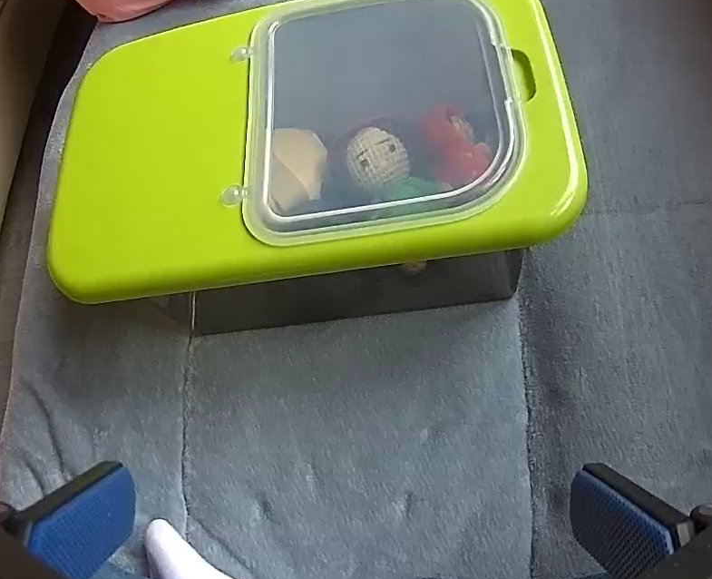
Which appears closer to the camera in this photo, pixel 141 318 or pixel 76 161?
pixel 76 161

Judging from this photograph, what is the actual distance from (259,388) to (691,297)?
352mm

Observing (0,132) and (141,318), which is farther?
(0,132)

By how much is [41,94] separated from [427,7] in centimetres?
98.6

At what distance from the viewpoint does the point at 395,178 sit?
42.0 cm

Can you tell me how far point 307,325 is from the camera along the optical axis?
558mm

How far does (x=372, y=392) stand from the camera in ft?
1.721

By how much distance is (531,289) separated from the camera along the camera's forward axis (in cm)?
52.2

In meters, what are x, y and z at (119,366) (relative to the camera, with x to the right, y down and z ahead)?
(-0.211, 0.067, 0.574)

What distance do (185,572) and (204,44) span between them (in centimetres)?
40.9

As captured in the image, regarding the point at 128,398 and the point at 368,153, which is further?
the point at 128,398

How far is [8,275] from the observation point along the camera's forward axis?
104.5cm

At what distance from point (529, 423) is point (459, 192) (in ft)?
0.633

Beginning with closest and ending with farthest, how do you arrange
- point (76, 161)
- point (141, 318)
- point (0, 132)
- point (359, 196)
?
point (359, 196) < point (76, 161) < point (141, 318) < point (0, 132)

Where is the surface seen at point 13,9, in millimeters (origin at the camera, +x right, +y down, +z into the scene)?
(-641, -532, 1075)

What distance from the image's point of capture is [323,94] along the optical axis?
0.458 metres

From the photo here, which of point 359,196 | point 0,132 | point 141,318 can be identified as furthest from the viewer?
point 0,132

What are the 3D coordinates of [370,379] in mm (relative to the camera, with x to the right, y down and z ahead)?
(11, 71, 529)

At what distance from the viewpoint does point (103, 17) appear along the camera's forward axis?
0.763 metres

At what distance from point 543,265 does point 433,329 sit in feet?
0.335

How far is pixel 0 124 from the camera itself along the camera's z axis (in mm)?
1053

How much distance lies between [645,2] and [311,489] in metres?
0.570

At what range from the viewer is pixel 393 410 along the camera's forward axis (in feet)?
1.694
